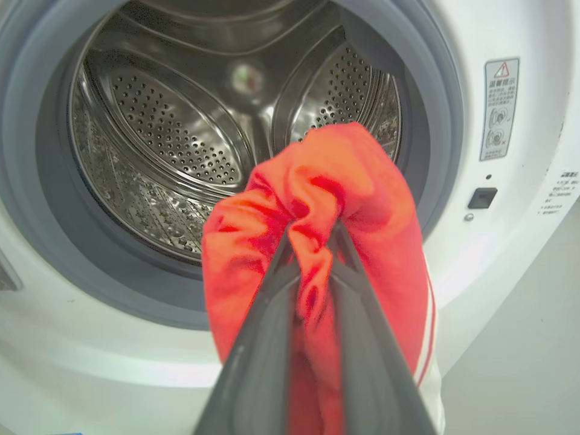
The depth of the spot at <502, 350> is 65.4 centimeters.
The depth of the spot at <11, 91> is 17.4 centimeters.
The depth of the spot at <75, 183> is 27.6 centimeters.
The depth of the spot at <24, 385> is 32.0 centimeters.
